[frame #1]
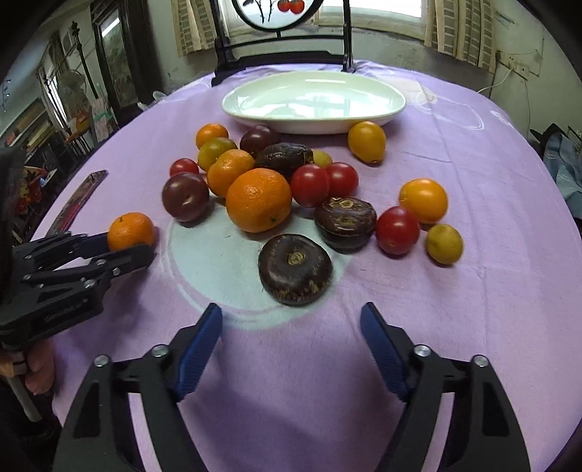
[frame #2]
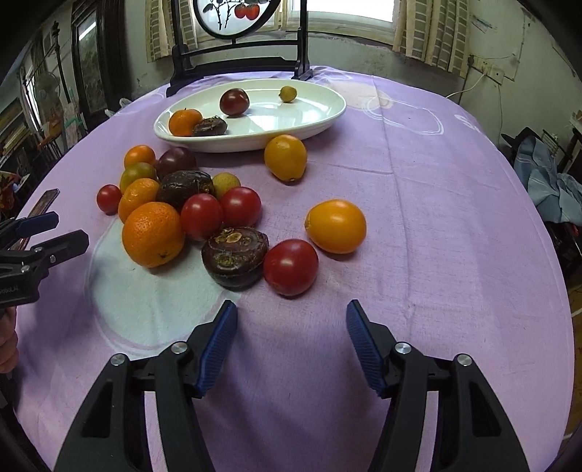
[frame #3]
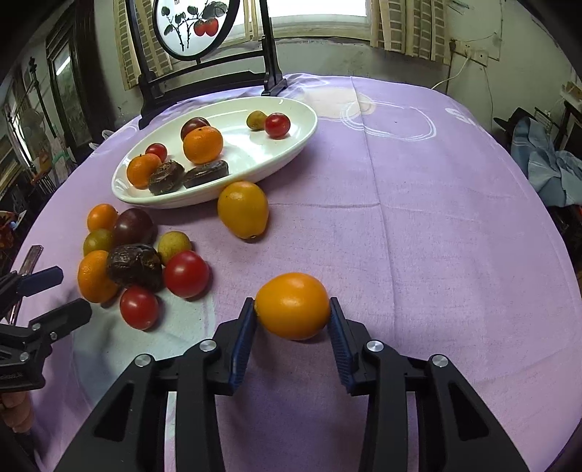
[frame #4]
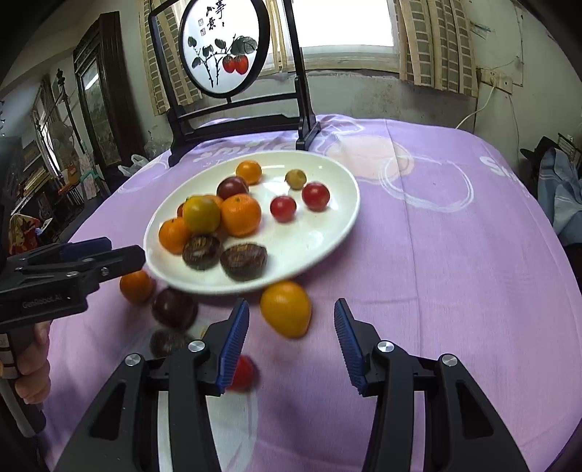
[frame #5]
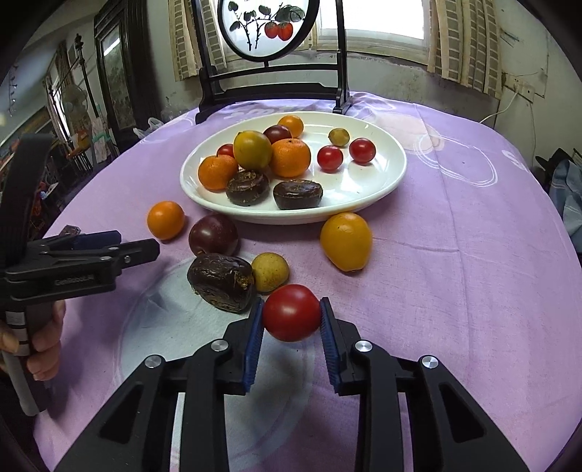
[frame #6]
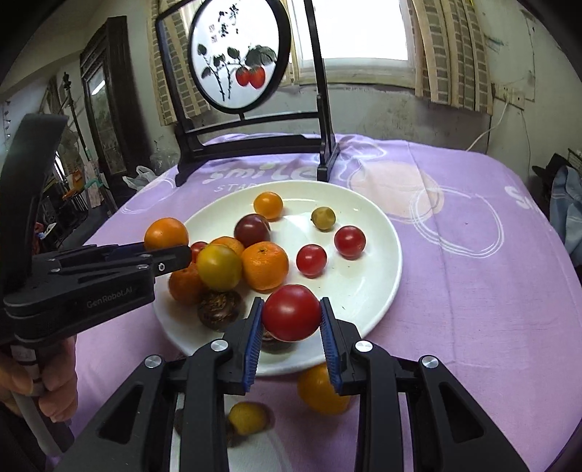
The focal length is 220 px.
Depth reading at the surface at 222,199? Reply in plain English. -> The range from the camera to the surface at 222,199 is 30.1 cm.
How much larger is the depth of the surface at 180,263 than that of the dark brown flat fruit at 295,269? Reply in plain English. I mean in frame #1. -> The camera's distance to the surface at 180,263 is greater than its distance to the dark brown flat fruit at 295,269 by 3.1 cm.
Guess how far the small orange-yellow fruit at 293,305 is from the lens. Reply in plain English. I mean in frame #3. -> The small orange-yellow fruit at 293,305 sits 9.9 cm from the camera.
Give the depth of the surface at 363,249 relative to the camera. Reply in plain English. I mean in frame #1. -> The distance from the camera to the surface at 363,249 comes out to 14.6 cm.
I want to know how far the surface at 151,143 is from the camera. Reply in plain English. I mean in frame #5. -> From the lens, the surface at 151,143 is about 39.5 cm away.
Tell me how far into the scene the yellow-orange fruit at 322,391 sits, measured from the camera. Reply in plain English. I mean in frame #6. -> The range from the camera to the yellow-orange fruit at 322,391 is 11.7 cm.
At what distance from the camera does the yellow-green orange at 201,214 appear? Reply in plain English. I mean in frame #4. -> The distance from the camera to the yellow-green orange at 201,214 comes out to 20.0 cm.
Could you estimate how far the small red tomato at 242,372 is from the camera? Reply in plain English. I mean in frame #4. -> The camera sees the small red tomato at 242,372 at a depth of 12.8 cm.
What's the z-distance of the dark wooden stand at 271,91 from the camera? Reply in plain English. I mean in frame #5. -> Looking through the camera, the dark wooden stand at 271,91 is about 42.4 cm away.
